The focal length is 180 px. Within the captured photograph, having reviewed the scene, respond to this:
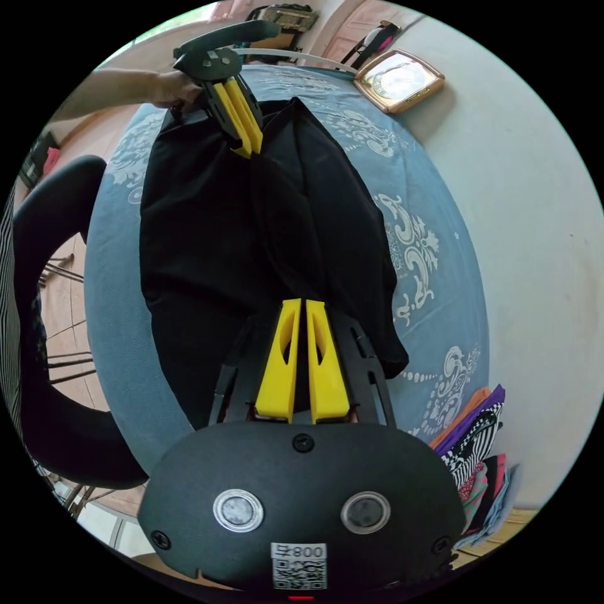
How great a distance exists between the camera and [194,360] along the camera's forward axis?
261mm

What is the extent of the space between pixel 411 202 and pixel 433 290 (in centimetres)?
32.5

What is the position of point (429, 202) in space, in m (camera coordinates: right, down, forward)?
(0.519, -0.433, 0.540)

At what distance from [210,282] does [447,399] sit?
84.6 centimetres

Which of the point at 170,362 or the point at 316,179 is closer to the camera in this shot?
the point at 170,362

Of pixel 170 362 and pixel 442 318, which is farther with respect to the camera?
pixel 442 318

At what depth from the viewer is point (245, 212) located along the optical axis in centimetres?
31.0

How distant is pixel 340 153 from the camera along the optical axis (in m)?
0.41

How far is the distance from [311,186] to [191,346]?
16.84 inches

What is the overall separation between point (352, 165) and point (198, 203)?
0.45m

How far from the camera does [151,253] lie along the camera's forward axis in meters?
0.24

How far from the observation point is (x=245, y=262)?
0.31m

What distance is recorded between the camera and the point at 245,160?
0.991 ft

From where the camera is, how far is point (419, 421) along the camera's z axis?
428 mm

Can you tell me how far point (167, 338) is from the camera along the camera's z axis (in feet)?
0.82

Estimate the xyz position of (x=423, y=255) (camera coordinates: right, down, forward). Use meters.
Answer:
(0.389, -0.170, 0.483)

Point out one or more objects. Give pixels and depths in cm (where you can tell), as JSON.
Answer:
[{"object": "black chair", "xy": [69, 445]}, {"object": "shirt", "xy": [207, 239], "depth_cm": 28.7}, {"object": "gold-framed clock", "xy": [399, 78]}]

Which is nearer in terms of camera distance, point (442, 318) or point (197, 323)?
point (197, 323)
